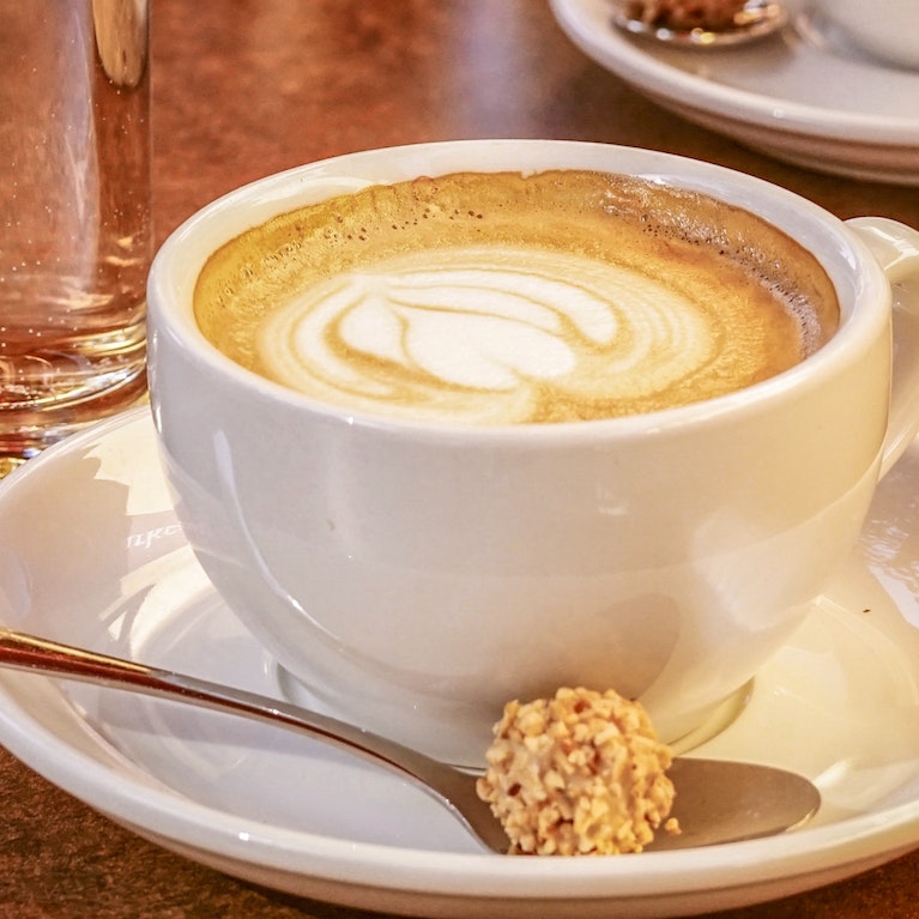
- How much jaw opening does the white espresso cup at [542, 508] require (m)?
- About 0.086 metres, judging by the image.
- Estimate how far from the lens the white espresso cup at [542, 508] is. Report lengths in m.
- I'd estimate 0.480 metres.
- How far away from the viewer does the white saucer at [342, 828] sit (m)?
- 0.498 metres or so.
